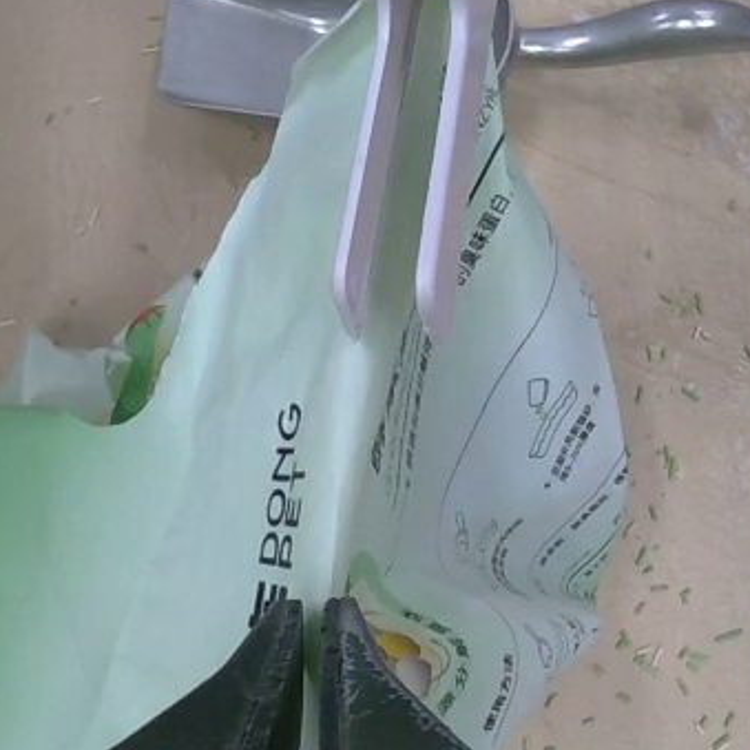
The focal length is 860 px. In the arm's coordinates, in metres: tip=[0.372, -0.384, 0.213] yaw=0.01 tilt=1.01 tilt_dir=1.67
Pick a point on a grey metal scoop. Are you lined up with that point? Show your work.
Grey metal scoop: pixel (240, 25)
Where the gripper would land, going straight down: (402, 624)
Error right in the picture ~ -0.062 m
Error up in the picture ~ 0.241 m
Picture right, in the arm's axes = (cos(yaw), sin(yaw)) = (cos(0.01), sin(0.01)) = (1.000, 0.010)
Picture up, in the arm's axes = (-sin(yaw), cos(yaw)) = (-0.010, 1.000)
Move = error right * picture right + error up * picture up = -0.062 * (1.000, 0.010) + 0.241 * (-0.010, 1.000) = (-0.064, 0.240) m
New position = tip + move = (0.372, -0.384) + (-0.064, 0.240) = (0.308, -0.144) m
Distance to move = sqrt((-0.064)**2 + 0.240**2) = 0.248 m
Lined up (within 0.02 m)? 0.248 >= 0.02, so no
